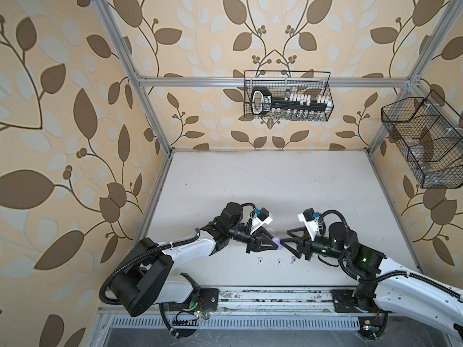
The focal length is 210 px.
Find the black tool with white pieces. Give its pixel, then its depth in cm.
(263, 101), 84.7 cm
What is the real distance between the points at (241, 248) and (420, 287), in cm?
47.7
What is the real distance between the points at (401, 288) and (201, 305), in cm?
61.3
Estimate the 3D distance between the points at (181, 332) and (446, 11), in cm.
140.9
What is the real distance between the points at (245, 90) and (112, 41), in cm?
53.1
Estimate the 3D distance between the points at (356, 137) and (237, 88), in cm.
70.4
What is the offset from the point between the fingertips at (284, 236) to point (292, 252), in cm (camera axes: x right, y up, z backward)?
2.0, -3.4, 5.6
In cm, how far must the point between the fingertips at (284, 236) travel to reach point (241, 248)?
14.9
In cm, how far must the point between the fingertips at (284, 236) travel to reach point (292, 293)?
23.1
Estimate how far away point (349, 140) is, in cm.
120.2
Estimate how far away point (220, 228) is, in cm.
68.6
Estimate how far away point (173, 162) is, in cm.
119.5
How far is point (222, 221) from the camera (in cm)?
67.4
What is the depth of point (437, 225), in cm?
81.2
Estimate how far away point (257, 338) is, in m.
0.689
